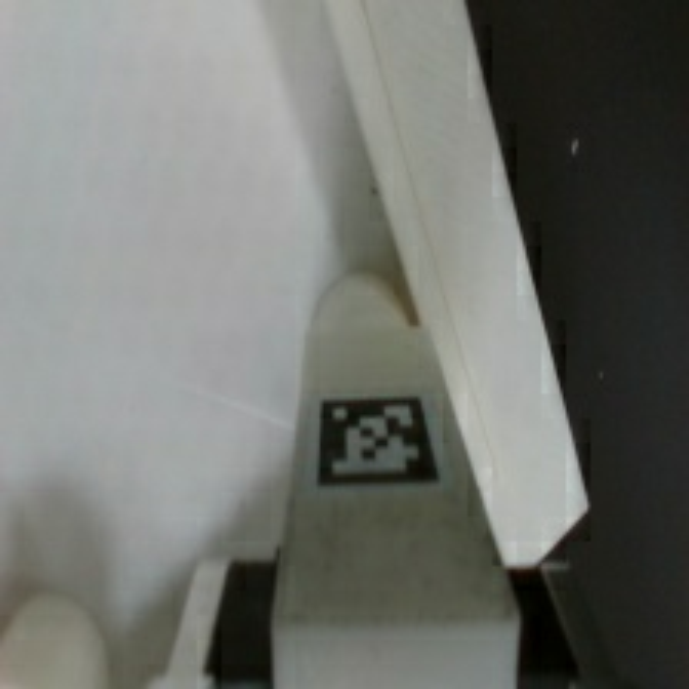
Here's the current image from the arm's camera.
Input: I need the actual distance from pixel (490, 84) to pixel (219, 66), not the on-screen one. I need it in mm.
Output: Roughly 77 millimetres.
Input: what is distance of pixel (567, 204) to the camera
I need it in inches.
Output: That's 5.9 inches.
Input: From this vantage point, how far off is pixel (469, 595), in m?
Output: I'd say 0.061 metres.
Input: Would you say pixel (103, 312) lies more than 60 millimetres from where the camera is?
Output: Yes.
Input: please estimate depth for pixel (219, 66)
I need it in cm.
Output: It's 13.2 centimetres away.
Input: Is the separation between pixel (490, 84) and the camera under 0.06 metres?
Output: No.
